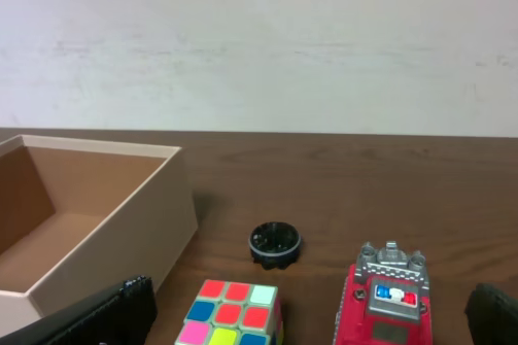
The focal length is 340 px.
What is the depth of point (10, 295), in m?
0.18
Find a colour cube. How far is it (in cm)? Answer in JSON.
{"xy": [230, 340], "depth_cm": 20.3}
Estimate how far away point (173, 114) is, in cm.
60.8
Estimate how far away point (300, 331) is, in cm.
27.2
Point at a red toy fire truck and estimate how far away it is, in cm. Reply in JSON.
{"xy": [383, 333], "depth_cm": 20.9}
